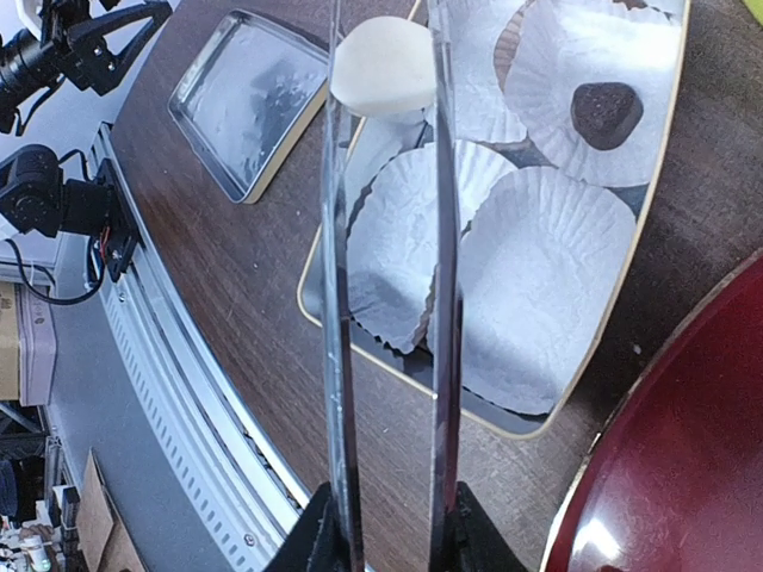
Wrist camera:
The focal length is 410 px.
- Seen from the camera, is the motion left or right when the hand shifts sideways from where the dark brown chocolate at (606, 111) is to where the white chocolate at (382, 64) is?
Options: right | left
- left
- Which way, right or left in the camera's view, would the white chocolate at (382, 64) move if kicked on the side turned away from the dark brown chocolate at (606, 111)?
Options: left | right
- right
